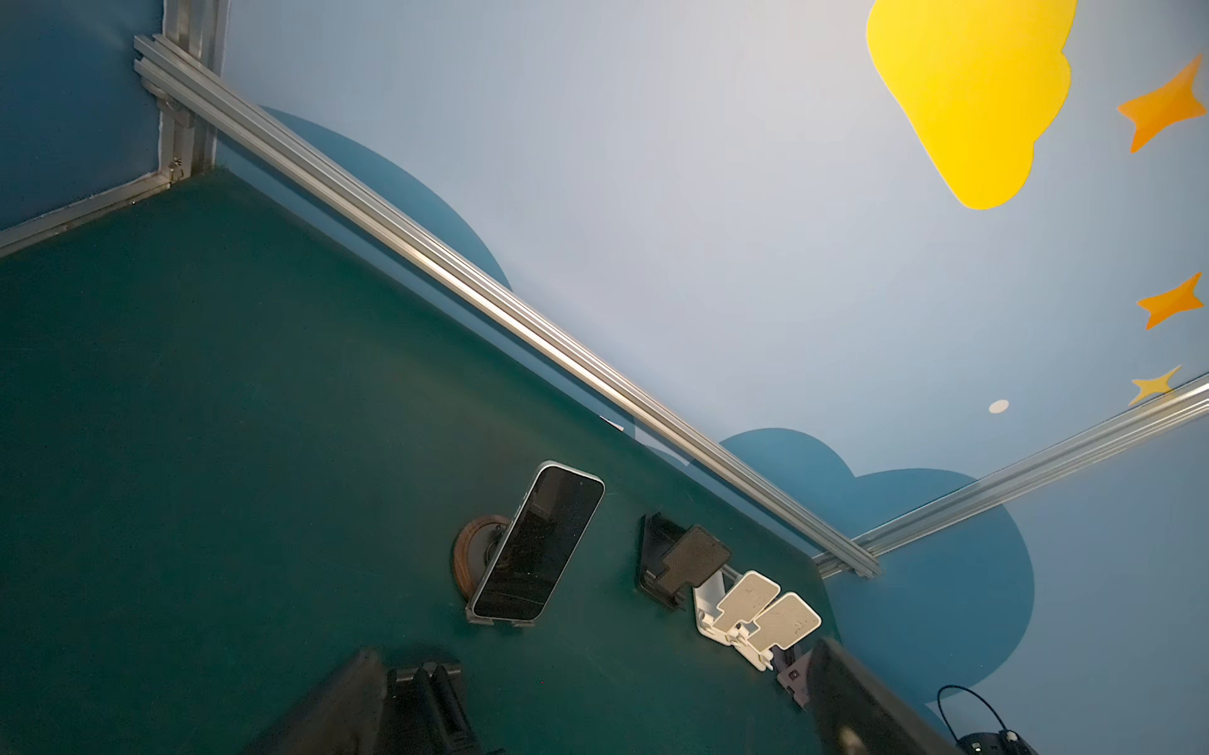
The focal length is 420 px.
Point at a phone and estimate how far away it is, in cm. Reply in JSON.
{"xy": [543, 533], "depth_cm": 35.8}
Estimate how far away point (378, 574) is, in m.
0.340
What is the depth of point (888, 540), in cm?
78.6
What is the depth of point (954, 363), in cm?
57.7
